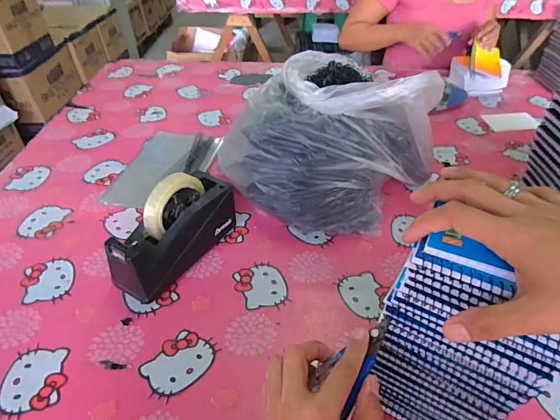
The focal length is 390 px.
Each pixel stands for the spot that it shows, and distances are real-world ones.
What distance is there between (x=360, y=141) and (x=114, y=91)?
2.626ft

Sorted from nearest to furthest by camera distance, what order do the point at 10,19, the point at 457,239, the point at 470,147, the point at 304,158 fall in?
1. the point at 457,239
2. the point at 304,158
3. the point at 470,147
4. the point at 10,19

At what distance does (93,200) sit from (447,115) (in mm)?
858

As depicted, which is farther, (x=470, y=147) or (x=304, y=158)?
(x=470, y=147)

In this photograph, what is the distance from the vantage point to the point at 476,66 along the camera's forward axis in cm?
107.5

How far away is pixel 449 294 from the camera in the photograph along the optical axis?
278 mm

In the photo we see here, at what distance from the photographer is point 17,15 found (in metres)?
2.325

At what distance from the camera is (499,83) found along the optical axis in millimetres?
1068

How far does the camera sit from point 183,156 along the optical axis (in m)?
0.858

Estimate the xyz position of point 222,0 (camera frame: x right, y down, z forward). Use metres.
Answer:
(-0.302, -1.107, 2.094)

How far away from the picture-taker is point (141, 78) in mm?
1207

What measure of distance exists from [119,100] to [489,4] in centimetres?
118.2

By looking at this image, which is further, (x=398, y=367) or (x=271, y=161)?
(x=271, y=161)

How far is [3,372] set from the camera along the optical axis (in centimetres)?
50.4

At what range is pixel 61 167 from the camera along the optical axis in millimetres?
857

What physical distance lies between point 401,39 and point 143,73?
79.7cm

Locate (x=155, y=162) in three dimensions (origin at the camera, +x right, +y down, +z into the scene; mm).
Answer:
(-264, -102, 850)

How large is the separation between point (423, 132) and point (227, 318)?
42.7 cm

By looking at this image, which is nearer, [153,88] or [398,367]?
[398,367]

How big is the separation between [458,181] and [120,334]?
0.473 meters

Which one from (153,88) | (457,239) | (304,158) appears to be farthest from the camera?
(153,88)

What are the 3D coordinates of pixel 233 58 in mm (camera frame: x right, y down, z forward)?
(-310, -1015, 2643)

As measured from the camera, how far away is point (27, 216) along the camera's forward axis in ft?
2.400
